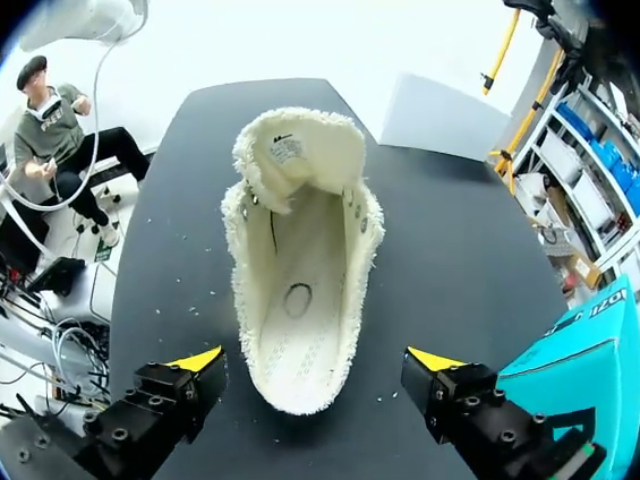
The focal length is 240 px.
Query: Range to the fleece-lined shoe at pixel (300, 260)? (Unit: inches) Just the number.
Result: 8.6
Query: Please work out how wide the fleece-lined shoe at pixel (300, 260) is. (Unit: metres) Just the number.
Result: 0.085
